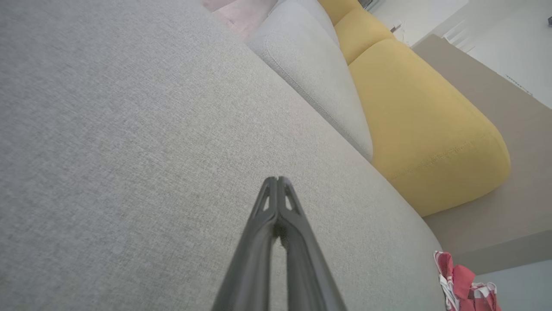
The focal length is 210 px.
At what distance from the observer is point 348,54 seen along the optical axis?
1.58 metres

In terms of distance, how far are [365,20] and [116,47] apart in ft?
6.90

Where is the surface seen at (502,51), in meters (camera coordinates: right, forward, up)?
(1.448, 1.255, 0.726)

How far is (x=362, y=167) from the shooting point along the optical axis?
1.457 ft

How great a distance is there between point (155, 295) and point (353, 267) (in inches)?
8.57

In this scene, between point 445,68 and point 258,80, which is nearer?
point 258,80

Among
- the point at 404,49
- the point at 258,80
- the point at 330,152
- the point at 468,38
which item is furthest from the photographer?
the point at 468,38

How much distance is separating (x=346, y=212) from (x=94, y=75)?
0.31 m

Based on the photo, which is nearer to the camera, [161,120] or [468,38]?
[161,120]

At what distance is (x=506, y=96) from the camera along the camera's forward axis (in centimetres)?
85.7

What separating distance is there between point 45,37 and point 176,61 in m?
0.10

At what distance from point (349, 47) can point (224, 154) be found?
5.880 ft

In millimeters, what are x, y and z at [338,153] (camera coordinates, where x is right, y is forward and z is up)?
(116, 390, 21)

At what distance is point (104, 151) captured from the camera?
0.14 m

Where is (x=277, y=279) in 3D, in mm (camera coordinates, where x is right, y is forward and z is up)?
(2, 182, -99)

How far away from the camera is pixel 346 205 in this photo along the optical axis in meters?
0.31

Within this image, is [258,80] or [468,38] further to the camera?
[468,38]

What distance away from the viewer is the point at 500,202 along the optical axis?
2.235ft

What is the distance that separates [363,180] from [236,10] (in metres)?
1.61

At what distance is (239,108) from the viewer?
0.837 feet

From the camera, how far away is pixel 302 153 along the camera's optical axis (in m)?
0.30

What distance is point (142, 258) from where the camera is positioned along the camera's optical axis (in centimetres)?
12.8

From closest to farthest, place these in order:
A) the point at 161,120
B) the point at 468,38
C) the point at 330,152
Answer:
the point at 161,120 → the point at 330,152 → the point at 468,38
